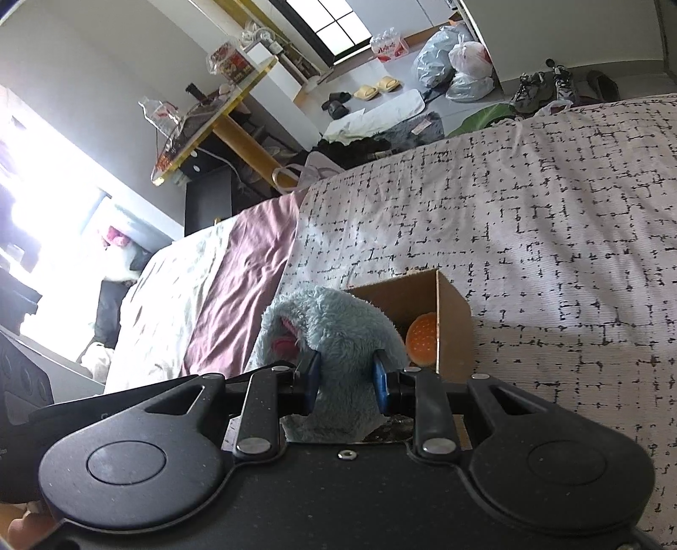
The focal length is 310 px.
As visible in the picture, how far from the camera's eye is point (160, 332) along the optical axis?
811 millimetres

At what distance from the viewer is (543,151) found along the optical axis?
1.161ft

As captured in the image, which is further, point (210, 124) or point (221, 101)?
point (221, 101)

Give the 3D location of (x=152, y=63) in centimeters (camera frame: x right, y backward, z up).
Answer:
(-103.7, -114.2, 114.9)

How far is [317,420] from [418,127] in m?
1.46

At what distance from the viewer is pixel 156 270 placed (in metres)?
1.10

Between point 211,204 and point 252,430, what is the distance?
4.587 feet

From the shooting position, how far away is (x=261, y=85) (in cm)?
145.4

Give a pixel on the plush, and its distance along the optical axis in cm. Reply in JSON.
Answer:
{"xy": [338, 334], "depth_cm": 13.0}

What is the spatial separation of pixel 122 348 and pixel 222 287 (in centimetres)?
73.0

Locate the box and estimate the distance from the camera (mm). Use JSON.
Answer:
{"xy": [455, 325], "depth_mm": 251}

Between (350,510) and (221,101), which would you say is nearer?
(350,510)

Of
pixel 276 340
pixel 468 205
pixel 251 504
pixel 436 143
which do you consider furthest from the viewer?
pixel 436 143

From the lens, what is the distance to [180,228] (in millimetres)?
1535

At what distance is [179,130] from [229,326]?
59.4 cm

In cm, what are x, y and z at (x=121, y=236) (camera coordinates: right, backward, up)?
(-177.6, -199.9, 33.2)

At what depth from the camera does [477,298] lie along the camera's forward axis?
13.00 inches

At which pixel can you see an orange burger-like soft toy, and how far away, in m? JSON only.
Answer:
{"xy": [423, 338], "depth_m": 0.297}

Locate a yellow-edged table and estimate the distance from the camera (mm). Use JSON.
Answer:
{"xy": [221, 114], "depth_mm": 641}

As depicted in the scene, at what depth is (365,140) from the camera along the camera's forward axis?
1.44m

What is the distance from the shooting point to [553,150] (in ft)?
1.14
